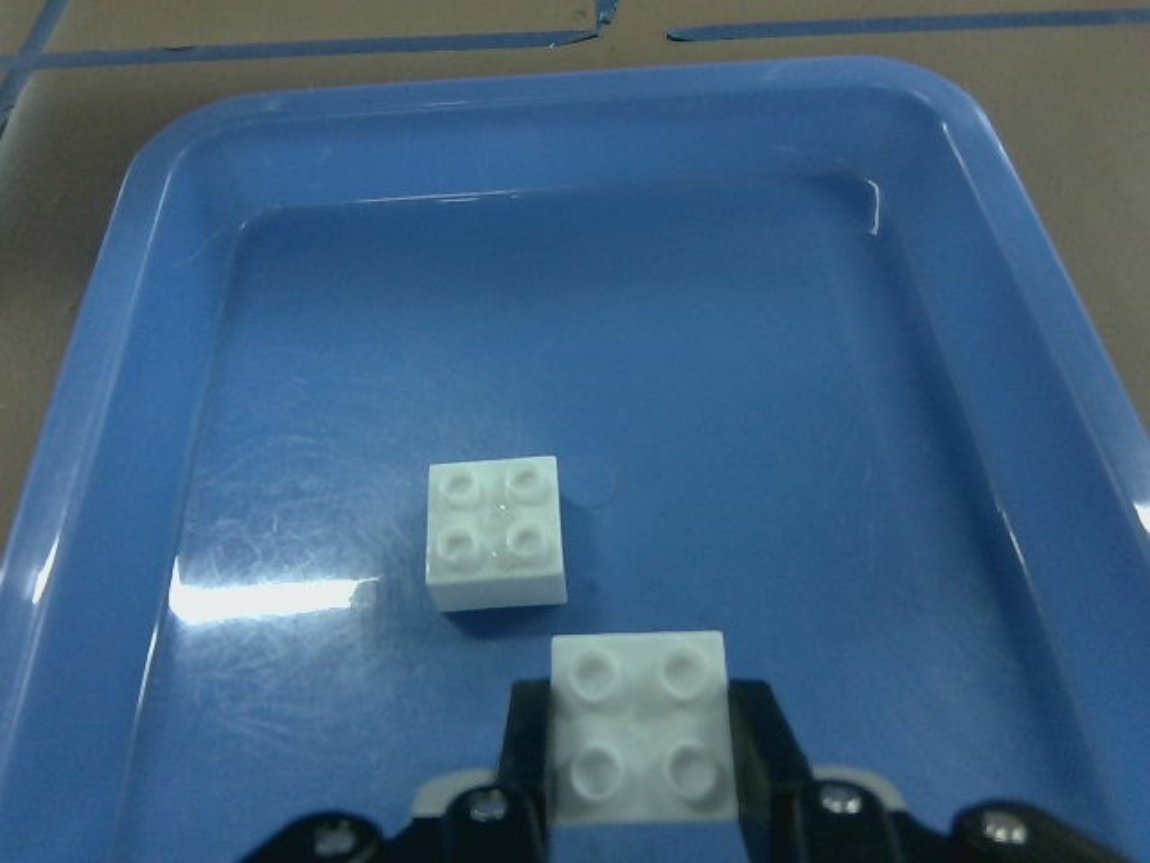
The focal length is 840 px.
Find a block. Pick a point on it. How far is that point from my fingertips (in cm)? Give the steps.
Where the fingertips would meet: at (640, 732), depth ≈ 16.0 cm
Block: at (493, 511), depth ≈ 20.1 cm
Ahead = object depth - fingertip depth = 20.1 - 16.0 = 4.1 cm
Right of the fingertips ≈ -3.2 cm
Down from the fingertips ≈ -3.8 cm
Total distance = √(ahead² + right² + down²) = √(4.1² + (-3.2)² + (-3.8)²) = 6.4 cm
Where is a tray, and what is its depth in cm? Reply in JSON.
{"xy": [764, 292], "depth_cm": 26.1}
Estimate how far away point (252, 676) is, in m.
0.201
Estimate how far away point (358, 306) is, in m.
0.263
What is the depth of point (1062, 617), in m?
0.196
